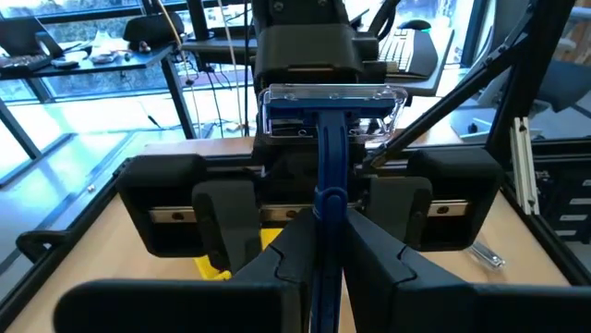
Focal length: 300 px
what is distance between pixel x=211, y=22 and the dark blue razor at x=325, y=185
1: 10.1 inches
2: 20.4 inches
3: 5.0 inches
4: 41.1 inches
4
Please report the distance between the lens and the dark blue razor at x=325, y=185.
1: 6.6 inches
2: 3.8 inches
2
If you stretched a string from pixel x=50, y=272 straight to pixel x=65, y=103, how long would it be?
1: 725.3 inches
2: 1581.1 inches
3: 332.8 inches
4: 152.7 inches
4
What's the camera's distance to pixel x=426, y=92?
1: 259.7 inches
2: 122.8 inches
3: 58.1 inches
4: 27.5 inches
4
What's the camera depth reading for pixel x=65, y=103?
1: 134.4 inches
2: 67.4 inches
1
